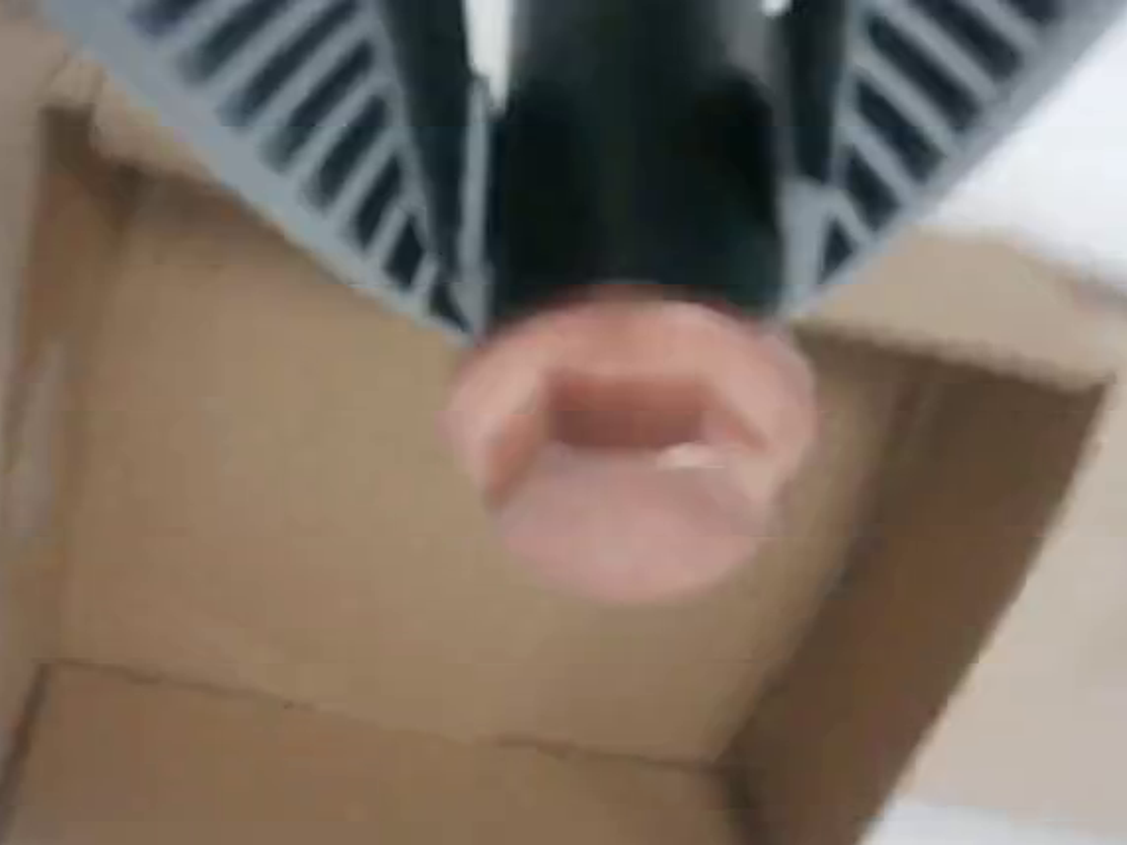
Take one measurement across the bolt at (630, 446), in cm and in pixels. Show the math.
Real size ≈ 4.1 cm
Edge pixels: (495, 519), (799, 355)
Apparent size = √((799 - 495)² + (519 - 355)²) = 345 px
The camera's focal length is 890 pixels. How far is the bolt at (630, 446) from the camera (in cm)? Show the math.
Distance from the camera = focal length · real size / apparent size = 890 · 4.1 / 345 = 10.6 cm
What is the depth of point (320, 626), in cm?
31.1
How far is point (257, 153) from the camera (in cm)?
9.5
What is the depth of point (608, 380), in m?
0.10
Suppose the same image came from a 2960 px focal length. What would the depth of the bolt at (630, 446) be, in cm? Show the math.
Distance from the camera = focal length · real size / apparent size = 2960 · 4.1 / 345 = 35.2 cm
